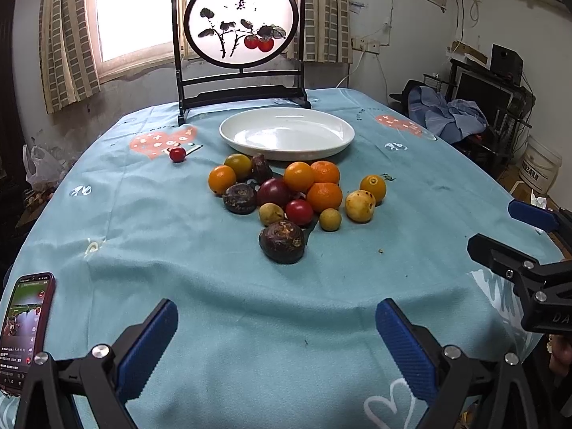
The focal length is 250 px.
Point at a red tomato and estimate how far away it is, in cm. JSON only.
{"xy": [298, 210], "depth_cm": 26.9}
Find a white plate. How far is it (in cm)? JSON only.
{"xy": [279, 133], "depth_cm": 47.3}
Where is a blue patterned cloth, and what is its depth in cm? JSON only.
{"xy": [276, 390], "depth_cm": 14.5}
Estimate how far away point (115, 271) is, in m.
0.215
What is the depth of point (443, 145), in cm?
48.1
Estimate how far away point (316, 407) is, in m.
0.133
